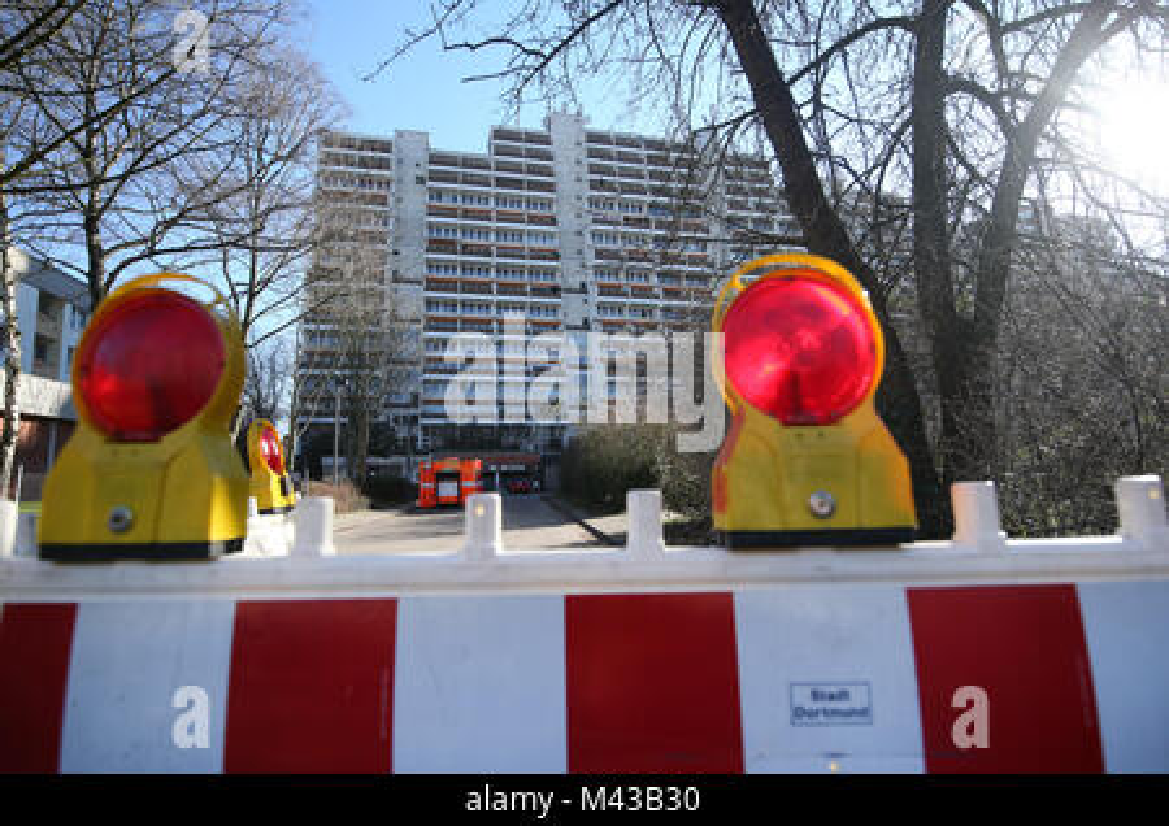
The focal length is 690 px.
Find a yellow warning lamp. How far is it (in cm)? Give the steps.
Position in the image: (804, 411)
Edge pixels: (780, 255), (822, 544)
Size in pixels = √((822 − 780)² + (544 − 255)²) = 292 px
Real size ≈ 33.4 cm
Distance from the camera = focal length × real size / size in pixels = 690 × 33.4 / 292 = 78.9 cm
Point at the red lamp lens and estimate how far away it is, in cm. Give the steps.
Position in the image: (798, 349)
Edge pixels: (731, 307), (866, 393)
Size in pixels = √((866 − 731)² + (393 − 307)²) = 160 px
Real size ≈ 18.5 cm
Distance from the camera = focal length × real size / size in pixels = 690 × 18.5 / 160 = 79.8 cm
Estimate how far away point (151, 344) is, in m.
0.80
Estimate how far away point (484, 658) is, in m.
0.72
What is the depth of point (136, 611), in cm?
72.4
